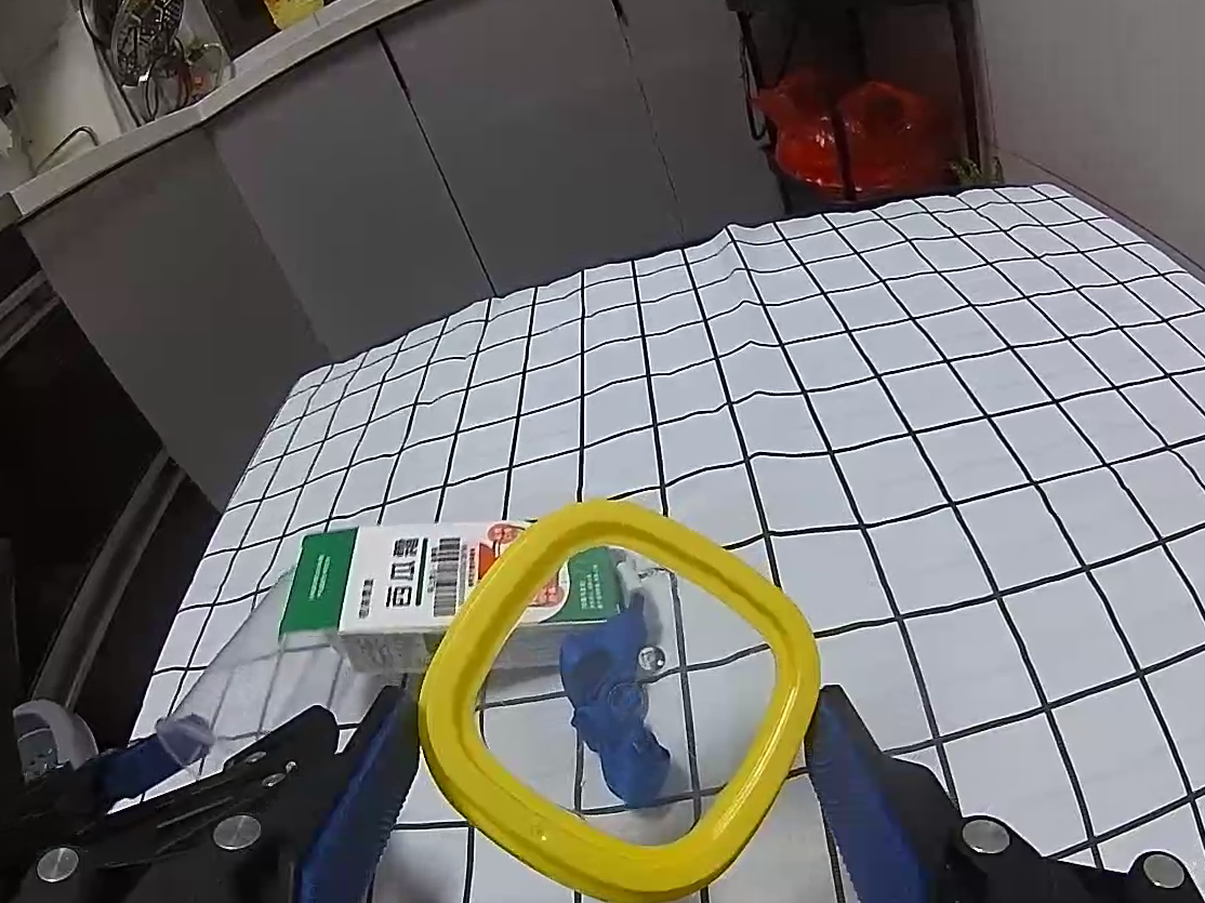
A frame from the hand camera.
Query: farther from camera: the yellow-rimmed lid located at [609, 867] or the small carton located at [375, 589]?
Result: The small carton is the more distant one.
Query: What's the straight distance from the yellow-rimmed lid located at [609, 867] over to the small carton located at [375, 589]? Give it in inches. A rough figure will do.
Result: About 6in, straight-line.
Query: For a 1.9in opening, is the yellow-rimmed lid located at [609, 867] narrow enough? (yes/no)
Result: no
